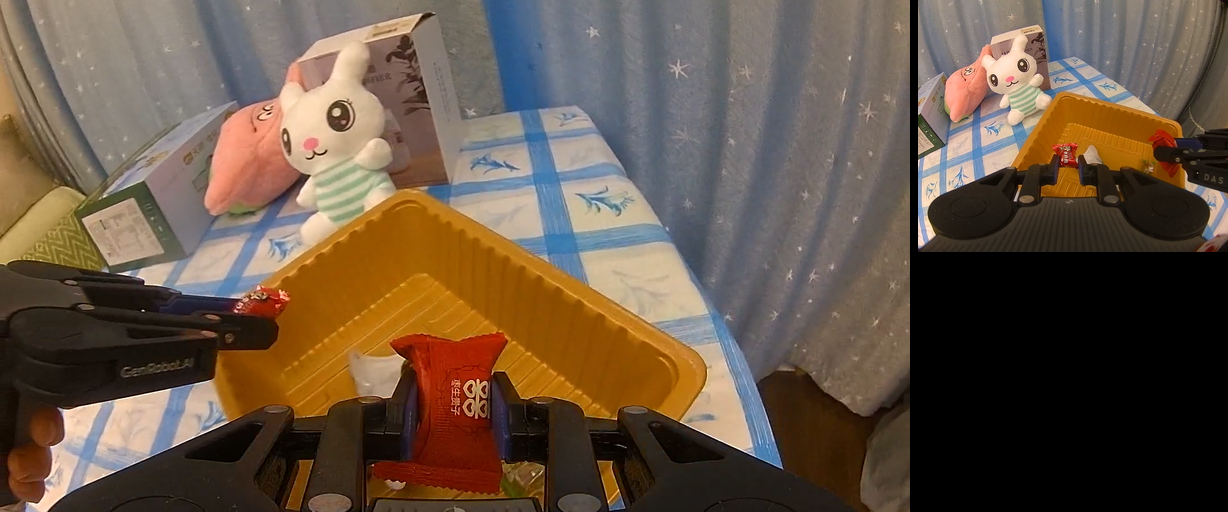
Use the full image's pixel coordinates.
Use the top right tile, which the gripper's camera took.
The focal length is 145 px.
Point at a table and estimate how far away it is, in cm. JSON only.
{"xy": [982, 147], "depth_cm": 29.3}
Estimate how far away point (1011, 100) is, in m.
0.307
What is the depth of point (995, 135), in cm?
31.8
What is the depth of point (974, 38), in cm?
42.5
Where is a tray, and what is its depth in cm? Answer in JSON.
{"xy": [1042, 128], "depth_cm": 24.5}
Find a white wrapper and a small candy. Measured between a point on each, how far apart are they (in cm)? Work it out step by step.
White wrapper: at (1092, 155), depth ≈ 25.2 cm
Small candy: at (1065, 155), depth ≈ 15.1 cm
Difference across the image ≈ 5.1 cm
Depth difference = 25.2 − 15.1 = 10.1 cm
Total distance = √(difference across the image² + depth difference²) = √(5.1² + 10.1²) = 11.3 cm
